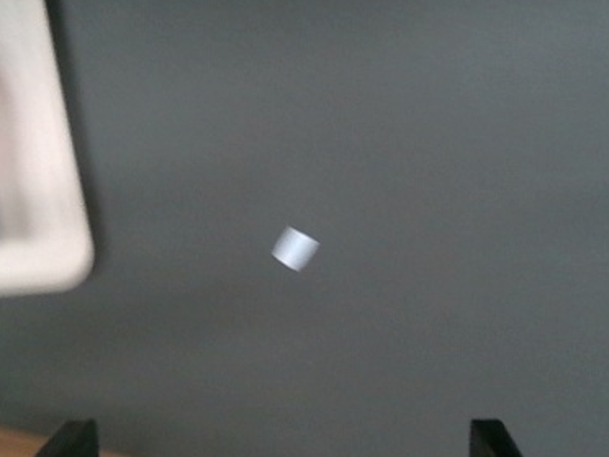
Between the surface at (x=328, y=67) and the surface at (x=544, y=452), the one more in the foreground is the surface at (x=328, y=67).
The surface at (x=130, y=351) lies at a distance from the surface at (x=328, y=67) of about 28.1 cm.
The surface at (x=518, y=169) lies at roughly 49.0 cm from the camera.
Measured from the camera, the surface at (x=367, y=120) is 47.5 cm away.
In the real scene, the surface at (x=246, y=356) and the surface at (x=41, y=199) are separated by 20.6 cm, point to point.
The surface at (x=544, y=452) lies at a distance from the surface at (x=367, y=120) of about 34.5 cm.
